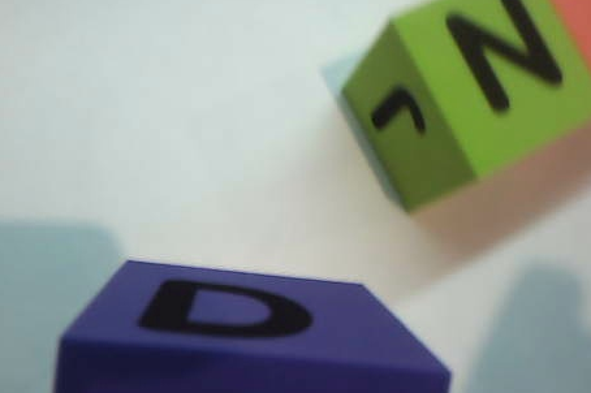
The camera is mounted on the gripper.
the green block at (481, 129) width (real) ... 69mm
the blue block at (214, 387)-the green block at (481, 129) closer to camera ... the blue block
